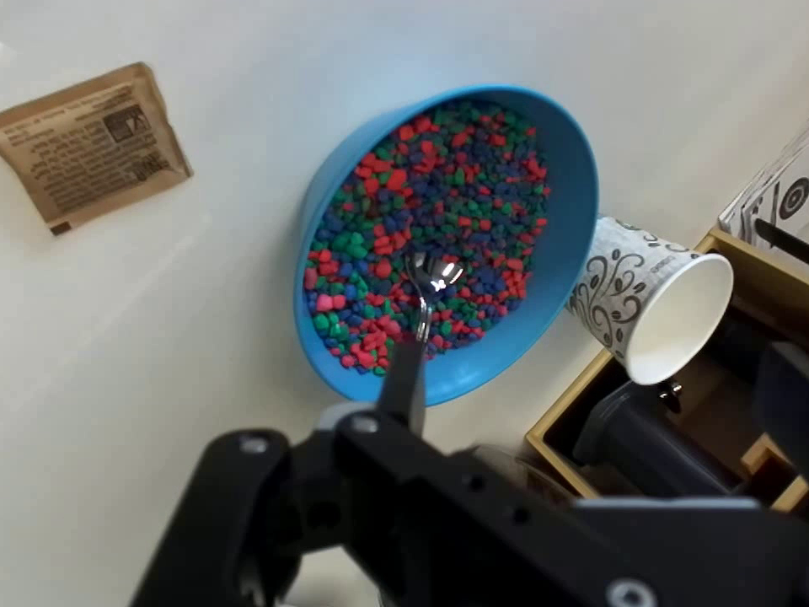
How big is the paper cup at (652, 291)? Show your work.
Actual size ≈ 7.8 cm
Edge pixels: (625, 367), (670, 242)
Apparent size = √((670 − 625)² + (367 − 242)²) = 133 px
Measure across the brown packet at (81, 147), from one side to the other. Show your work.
Actual size ≈ 5.0 cm
Edge pixels: (59, 90), (107, 212)
Apparent size = √((107 − 59)² + (212 − 90)²) = 131 px
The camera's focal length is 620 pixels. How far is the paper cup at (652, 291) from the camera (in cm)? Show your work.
Distance = focal length × actual size ÷ apparent size = 620 × 7.8 ÷ 133 = 36.4 cm
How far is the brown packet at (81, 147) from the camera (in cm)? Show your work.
Distance = focal length × actual size ÷ apparent size = 620 × 5.0 ÷ 131 = 23.7 cm
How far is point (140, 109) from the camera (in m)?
0.245
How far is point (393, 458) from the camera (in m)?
0.105
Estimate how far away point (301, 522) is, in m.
0.112
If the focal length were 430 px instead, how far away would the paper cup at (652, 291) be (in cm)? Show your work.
Distance = focal length × actual size ÷ apparent size = 430 × 7.8 ÷ 133 = 25.2 cm
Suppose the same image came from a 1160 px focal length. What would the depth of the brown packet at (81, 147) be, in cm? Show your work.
Distance = focal length × actual size ÷ apparent size = 1160 × 5.0 ÷ 131 = 44.3 cm
